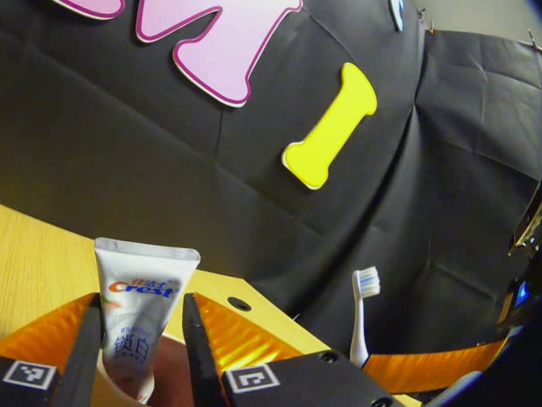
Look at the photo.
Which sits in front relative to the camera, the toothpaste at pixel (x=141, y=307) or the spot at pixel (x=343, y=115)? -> the toothpaste at pixel (x=141, y=307)
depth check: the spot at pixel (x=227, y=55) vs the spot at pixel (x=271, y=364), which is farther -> the spot at pixel (x=227, y=55)
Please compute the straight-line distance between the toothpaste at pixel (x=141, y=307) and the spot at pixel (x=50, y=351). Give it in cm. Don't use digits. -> five centimetres
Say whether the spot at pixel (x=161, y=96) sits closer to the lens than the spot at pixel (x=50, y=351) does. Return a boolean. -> false
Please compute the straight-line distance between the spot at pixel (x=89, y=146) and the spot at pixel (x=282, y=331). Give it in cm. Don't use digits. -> fifty-one centimetres
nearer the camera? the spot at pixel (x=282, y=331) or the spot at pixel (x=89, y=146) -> the spot at pixel (x=89, y=146)
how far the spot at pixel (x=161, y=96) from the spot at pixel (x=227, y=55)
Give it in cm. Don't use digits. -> thirteen centimetres
